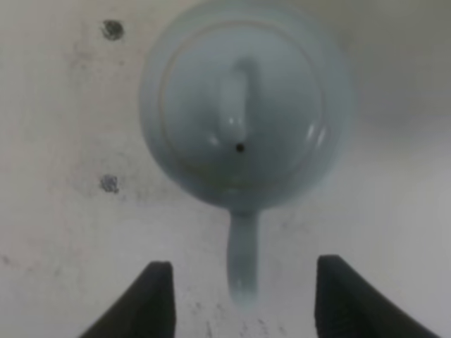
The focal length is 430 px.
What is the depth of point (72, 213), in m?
0.210
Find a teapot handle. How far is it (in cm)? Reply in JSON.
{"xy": [243, 236], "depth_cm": 20.3}
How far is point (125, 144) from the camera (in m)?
0.201
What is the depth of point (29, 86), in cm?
20.1
